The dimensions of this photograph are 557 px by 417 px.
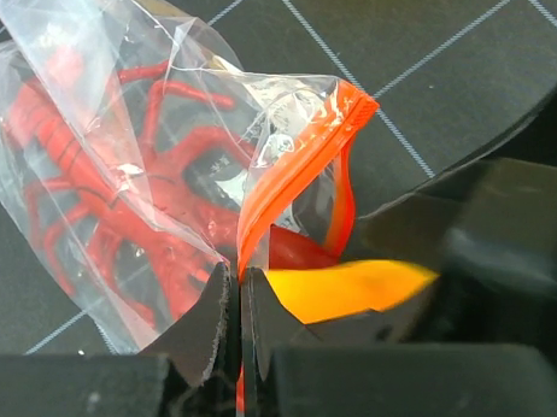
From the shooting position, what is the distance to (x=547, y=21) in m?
0.269

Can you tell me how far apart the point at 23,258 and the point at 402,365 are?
32.1 cm

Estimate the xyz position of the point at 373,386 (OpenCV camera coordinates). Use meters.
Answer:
(0.007, 0.012, 0.033)

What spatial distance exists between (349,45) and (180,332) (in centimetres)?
23.8

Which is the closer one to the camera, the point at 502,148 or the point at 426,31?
the point at 502,148

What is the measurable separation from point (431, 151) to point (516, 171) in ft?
0.690

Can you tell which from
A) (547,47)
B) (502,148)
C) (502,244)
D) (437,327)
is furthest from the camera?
(547,47)

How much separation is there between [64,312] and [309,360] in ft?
0.966

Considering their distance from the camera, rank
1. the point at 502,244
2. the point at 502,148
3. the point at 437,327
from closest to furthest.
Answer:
the point at 502,244, the point at 437,327, the point at 502,148

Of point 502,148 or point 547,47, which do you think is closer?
point 502,148

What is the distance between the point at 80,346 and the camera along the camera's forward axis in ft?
0.929

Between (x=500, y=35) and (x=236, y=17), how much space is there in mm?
156

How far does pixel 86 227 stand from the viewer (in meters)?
0.266

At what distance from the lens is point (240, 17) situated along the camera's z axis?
0.997ft

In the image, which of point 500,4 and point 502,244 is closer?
point 502,244

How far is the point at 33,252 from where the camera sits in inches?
11.84

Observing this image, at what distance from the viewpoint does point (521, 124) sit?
0.141 m

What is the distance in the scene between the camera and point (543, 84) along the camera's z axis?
0.862 feet

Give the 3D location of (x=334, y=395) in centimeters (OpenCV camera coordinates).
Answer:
(0.4, 1.3, 3.3)

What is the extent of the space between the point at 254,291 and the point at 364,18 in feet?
0.734

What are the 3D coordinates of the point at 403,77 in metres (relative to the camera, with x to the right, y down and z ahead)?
(0.071, -0.075, 0.277)

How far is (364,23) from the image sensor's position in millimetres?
288

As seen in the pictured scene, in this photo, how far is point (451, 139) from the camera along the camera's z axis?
0.873 feet
